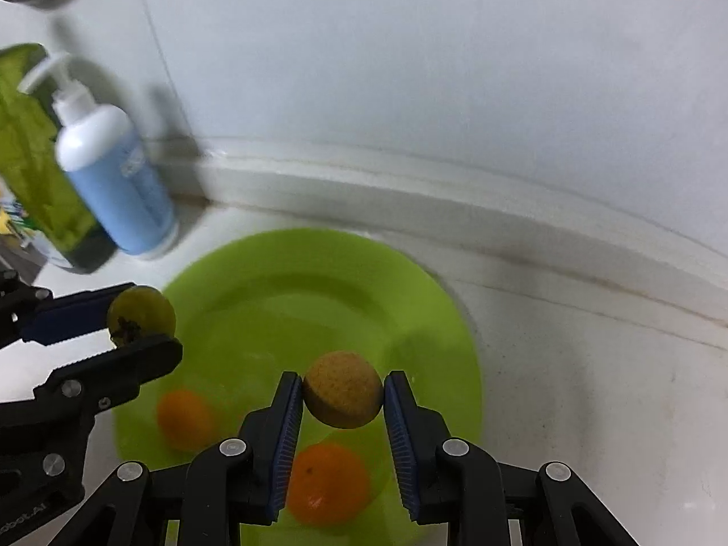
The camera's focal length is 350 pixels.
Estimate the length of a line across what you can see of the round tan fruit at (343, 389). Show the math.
Actual size ≈ 2.8 cm
Opposite edges: (343, 350), (343, 428)
Size in the image = 428 - 350 = 78 px
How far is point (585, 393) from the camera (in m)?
0.180
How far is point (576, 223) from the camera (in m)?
0.197
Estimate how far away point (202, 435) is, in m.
0.162
